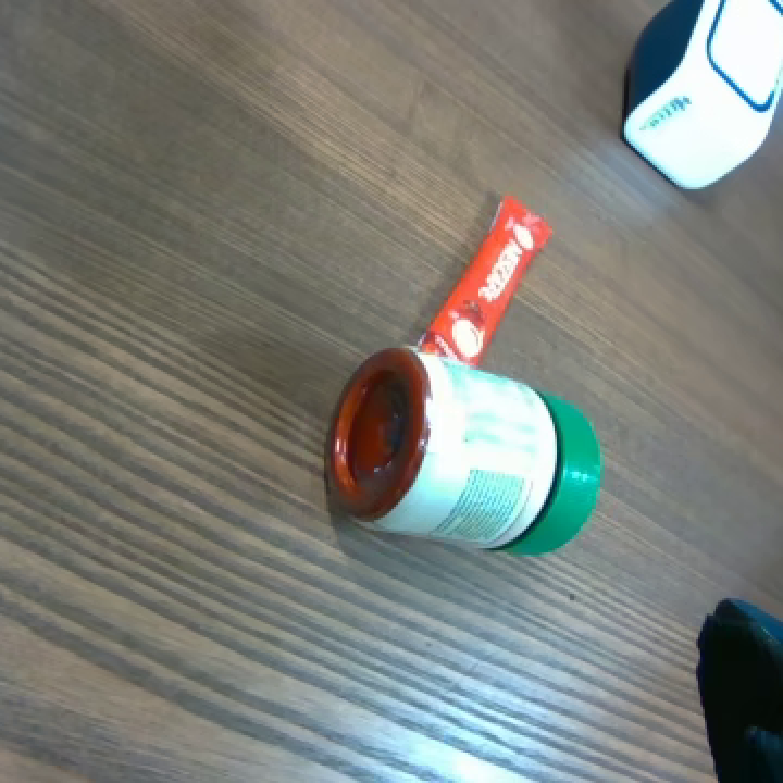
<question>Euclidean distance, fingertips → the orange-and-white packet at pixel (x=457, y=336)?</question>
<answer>24 cm</answer>
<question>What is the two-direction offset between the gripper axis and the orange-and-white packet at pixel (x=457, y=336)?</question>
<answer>5 cm to the right / 5 cm down</answer>
